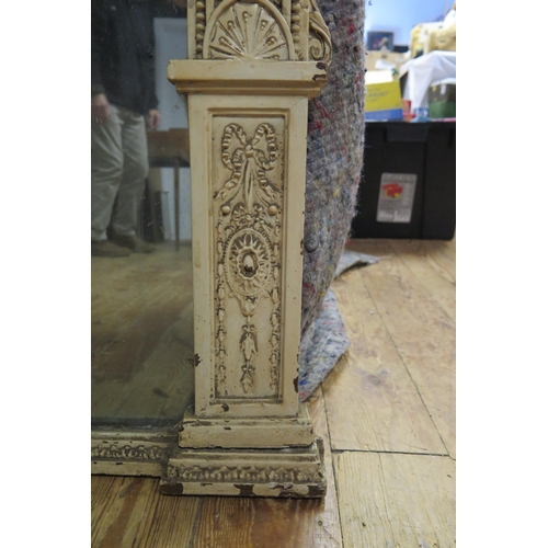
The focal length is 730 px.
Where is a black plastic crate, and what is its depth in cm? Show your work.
Position in the image: (408, 181)
Endpoints: (397, 237), (419, 123)
Span in pixels = sqrt((419 - 397)^2 + (237 - 123)^2) = 116 px
Real span: about 33.7 cm
Depth = focal length * real span / span in pixels = 730 * 33.7 / 116 = 212.1 cm
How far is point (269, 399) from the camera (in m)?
0.94
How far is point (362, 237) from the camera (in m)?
2.21
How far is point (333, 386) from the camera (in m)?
1.17
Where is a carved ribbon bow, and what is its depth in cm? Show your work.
Position in the image: (249, 160)
Endpoints: (239, 125), (251, 212)
Span in pixels = sqrt((251 - 239)^2 + (212 - 125)^2) = 88 px
Real span: about 10.6 cm
Depth = focal length * real span / span in pixels = 730 * 10.6 / 88 = 87.9 cm
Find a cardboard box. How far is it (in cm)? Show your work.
Position in the image: (383, 96)
Endpoints: (377, 70), (386, 120)
Span in pixels = sqrt((386 - 377)^2 + (120 - 70)^2) = 51 px
Real span: about 14.5 cm
Depth = focal length * real span / span in pixels = 730 * 14.5 / 51 = 207.5 cm
